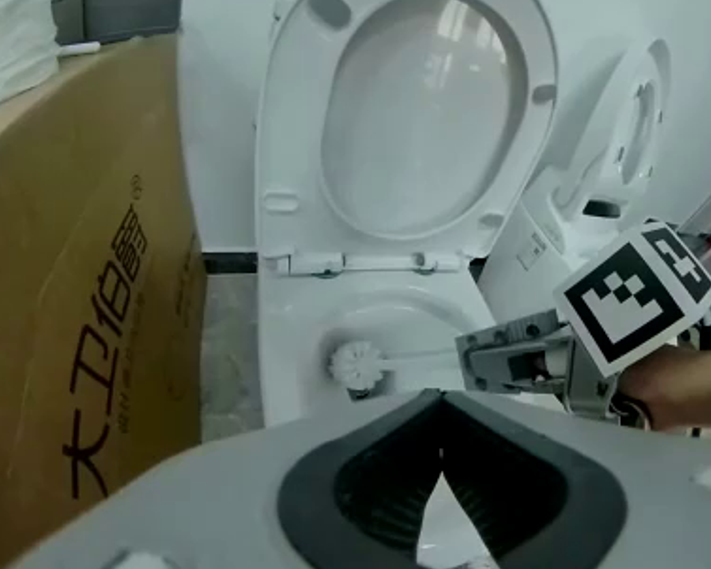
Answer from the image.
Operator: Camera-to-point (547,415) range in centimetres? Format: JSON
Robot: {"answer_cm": 7.0}
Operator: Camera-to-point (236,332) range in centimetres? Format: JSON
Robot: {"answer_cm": 75.8}
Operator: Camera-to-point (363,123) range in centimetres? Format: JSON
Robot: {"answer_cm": 27.7}
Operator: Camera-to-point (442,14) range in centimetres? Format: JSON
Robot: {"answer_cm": 19.5}
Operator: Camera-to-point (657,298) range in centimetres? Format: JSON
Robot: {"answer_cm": 9.4}
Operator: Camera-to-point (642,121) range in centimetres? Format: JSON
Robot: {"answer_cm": 47.6}
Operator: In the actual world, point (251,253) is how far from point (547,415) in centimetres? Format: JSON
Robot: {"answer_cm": 82.7}
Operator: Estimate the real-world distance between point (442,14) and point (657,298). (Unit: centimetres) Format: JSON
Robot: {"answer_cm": 30.2}
